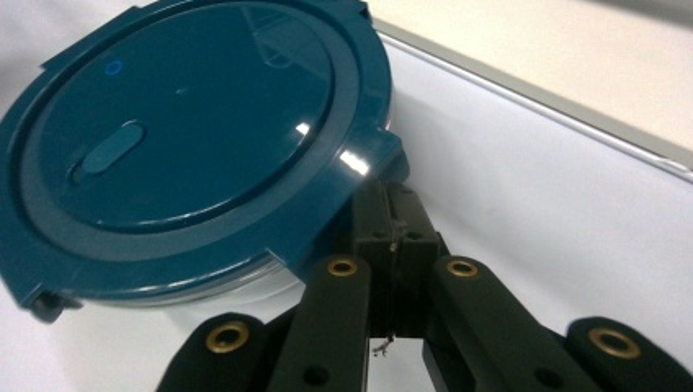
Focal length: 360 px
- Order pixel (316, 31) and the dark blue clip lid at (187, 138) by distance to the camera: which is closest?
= dark blue clip lid at (187, 138)
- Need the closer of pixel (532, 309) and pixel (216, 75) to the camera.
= pixel (216, 75)
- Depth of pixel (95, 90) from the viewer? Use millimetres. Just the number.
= 125
